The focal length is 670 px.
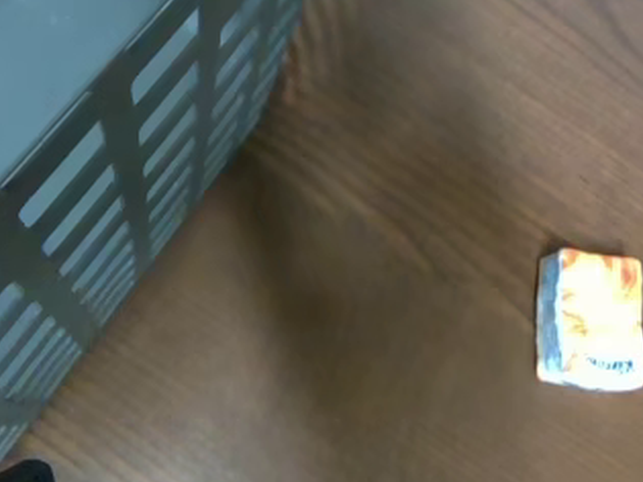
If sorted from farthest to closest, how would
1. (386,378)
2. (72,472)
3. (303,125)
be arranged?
(303,125) → (386,378) → (72,472)

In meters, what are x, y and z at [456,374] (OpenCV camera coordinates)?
(0.074, 0.073, 0.358)

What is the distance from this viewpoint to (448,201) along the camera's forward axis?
39.0 cm

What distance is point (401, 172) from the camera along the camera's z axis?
39.1cm

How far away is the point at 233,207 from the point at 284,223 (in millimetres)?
29

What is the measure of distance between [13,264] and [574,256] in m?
0.30

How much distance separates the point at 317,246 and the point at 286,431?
10.1 cm

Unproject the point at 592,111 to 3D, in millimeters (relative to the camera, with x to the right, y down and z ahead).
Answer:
(179, -85, 427)

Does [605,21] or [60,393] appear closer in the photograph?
[60,393]

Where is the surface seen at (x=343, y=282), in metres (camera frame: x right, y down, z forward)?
(0.013, 0.023, 0.365)

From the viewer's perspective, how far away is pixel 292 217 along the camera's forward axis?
0.37m

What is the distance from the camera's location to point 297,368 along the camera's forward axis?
34.7 cm

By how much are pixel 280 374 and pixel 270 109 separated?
0.15 m

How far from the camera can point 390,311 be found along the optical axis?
1.193 ft

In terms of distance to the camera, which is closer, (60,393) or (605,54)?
(60,393)

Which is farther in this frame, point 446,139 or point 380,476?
point 446,139

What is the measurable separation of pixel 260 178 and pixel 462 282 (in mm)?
129

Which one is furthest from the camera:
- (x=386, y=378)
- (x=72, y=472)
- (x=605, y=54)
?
(x=605, y=54)

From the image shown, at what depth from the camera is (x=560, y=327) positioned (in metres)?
0.35

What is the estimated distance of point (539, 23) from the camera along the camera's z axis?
443 mm

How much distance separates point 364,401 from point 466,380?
2.31 inches

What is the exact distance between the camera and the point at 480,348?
364 millimetres

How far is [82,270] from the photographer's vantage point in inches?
8.03
